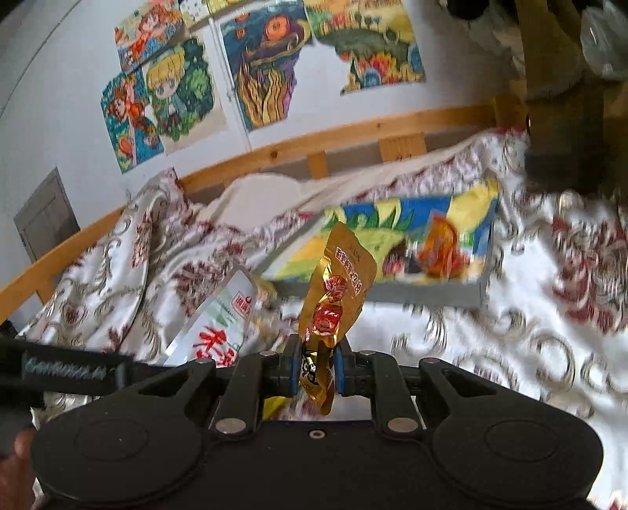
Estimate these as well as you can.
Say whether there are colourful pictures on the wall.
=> Yes, several colourful pictures are on the wall.
Need depth of the gold candy bag at (337, 290) from the camera.
=> 13.6 centimeters
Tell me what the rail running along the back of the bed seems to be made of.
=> Light-coloured wood
So how far is the gold candy bag at (337, 290) from pixel (564, 245)?
=> 30.4 centimeters
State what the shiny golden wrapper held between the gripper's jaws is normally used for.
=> It is normally used for packaging a sweet or snack.
Estimate how far from the lens pixel (391, 232) is.
=> 48.1 centimeters
Measure pixel (391, 232) to pixel (203, 72), straight line.
=> 73.3 centimeters
